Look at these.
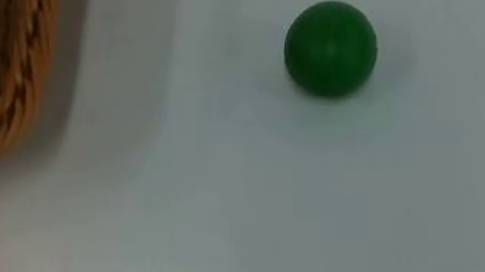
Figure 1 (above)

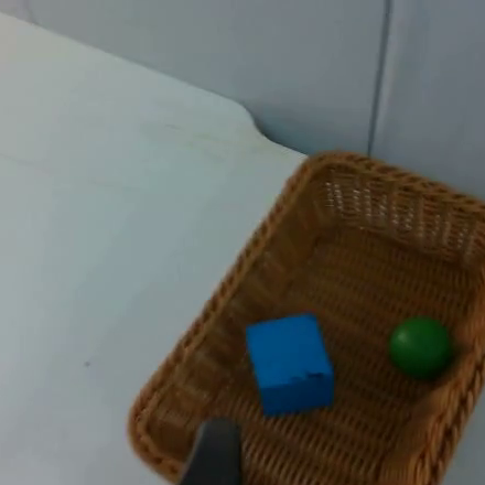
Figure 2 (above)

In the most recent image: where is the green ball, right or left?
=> right
